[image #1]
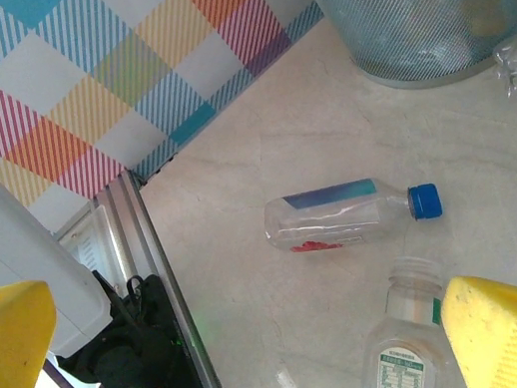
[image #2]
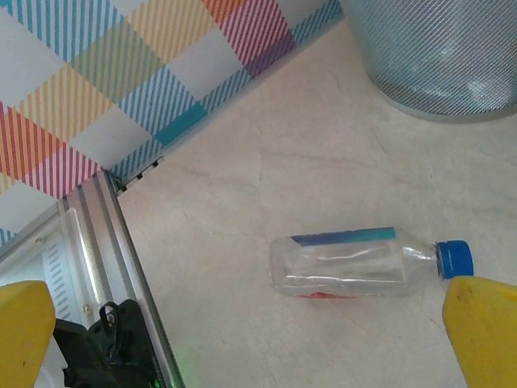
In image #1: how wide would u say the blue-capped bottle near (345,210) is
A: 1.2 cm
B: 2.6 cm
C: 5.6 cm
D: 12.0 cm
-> C
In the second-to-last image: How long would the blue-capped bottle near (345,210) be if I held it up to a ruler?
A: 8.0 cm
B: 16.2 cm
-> B
